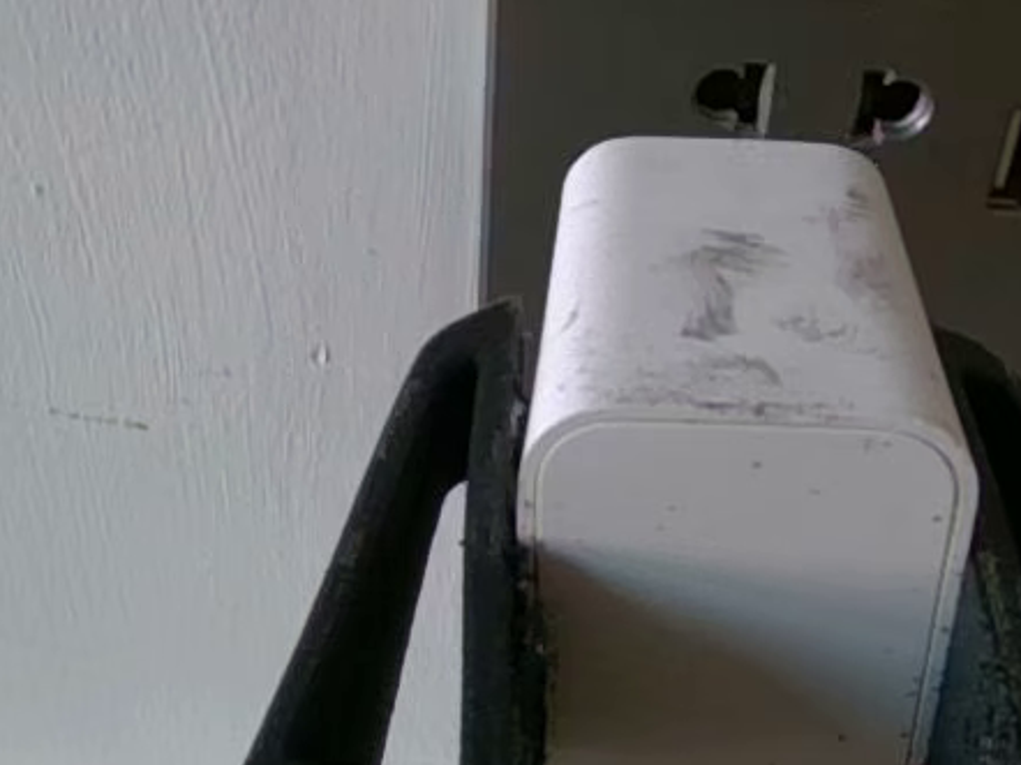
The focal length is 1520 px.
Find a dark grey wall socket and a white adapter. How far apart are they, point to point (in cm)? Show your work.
Dark grey wall socket: at (906, 128), depth ≈ 16.9 cm
White adapter: at (747, 544), depth ≈ 9.8 cm
Difference in the image plane ≈ 4.8 cm
Depth difference = 16.9 − 9.8 = 7.1 cm
Total distance = √(difference in the image plane² + depth difference²) = √(4.8² + 7.1²) = 8.6 cm
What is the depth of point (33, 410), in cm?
20.3
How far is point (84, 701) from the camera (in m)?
0.235
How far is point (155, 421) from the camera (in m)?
0.204
